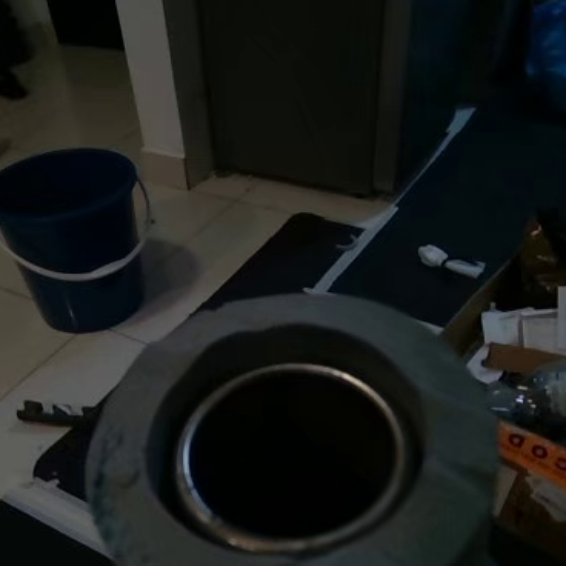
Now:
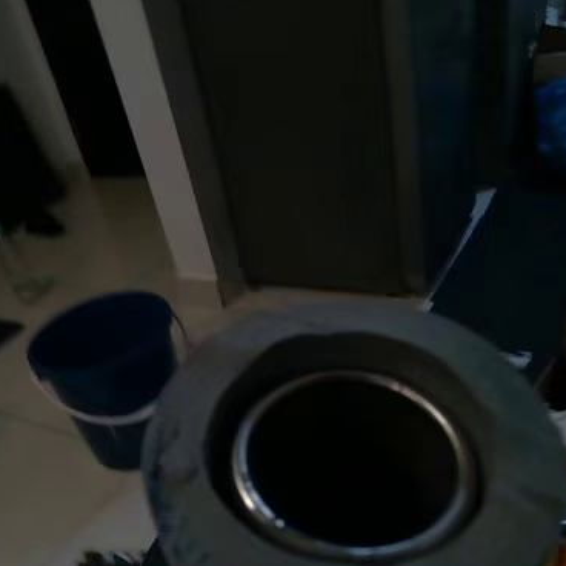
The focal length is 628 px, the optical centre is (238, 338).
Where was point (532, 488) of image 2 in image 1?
on the gripper
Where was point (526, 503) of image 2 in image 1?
on the gripper
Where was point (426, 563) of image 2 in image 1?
on the gripper
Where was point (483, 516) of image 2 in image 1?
on the gripper
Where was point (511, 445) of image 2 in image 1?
on the gripper
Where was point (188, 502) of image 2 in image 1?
on the gripper
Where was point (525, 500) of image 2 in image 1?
on the gripper
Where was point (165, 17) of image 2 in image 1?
out of view
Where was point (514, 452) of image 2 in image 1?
on the gripper
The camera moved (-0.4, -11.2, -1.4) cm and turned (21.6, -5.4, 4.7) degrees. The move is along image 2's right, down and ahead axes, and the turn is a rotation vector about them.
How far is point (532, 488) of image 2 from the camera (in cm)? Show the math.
Same point in image 1: it moves with the camera, so can't triangulate
Estimated depth ≈ 8.5 cm
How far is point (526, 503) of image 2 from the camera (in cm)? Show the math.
Same point in image 1: it moves with the camera, so can't triangulate
Estimated depth ≈ 8.4 cm
